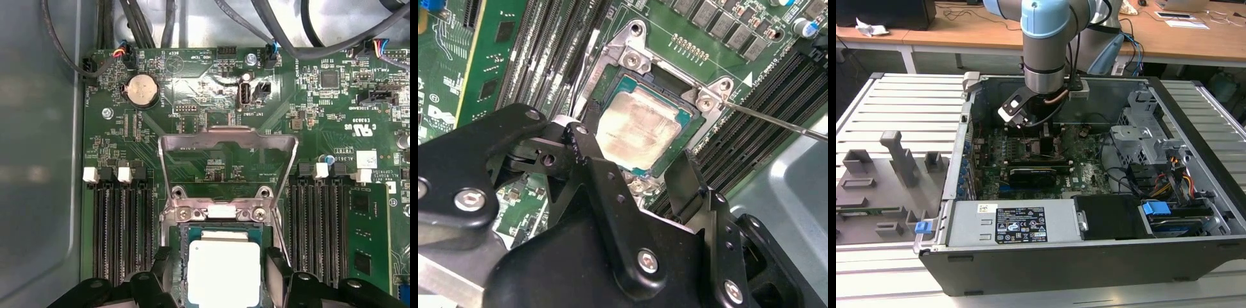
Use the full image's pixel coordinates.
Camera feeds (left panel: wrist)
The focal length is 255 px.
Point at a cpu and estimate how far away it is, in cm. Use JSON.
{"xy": [223, 273], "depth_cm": 14.9}
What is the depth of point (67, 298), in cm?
9.2
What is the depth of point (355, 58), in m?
0.17
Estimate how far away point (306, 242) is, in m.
0.16
